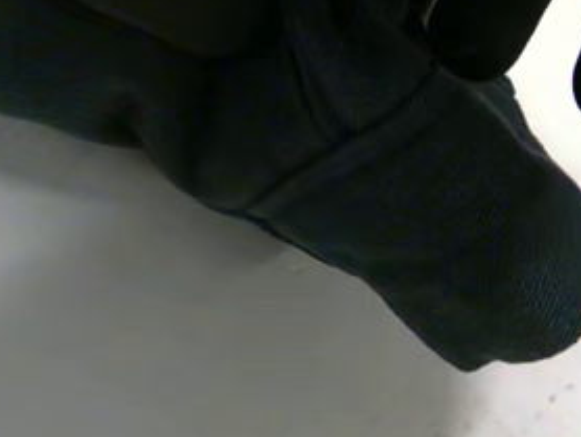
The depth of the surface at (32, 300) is 14 cm.
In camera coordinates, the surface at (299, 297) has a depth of 17 cm.
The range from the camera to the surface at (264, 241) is 17 cm.
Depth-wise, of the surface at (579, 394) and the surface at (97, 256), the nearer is the surface at (97, 256).
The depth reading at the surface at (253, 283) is 16 cm.
